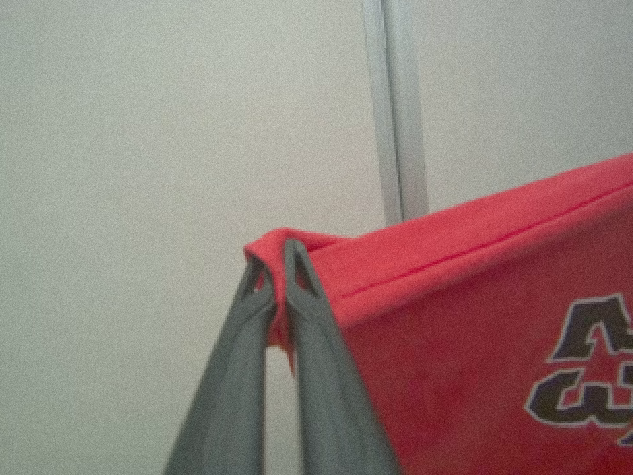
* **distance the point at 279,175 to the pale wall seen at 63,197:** 28 centimeters
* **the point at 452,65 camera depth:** 48 centimeters
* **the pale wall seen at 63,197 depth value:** 37 centimeters
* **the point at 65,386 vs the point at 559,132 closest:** The point at 65,386
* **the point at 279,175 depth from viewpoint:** 44 centimeters
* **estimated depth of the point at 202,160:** 42 centimeters
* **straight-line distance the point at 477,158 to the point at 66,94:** 58 centimeters
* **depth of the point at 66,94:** 37 centimeters
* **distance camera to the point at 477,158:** 50 centimeters
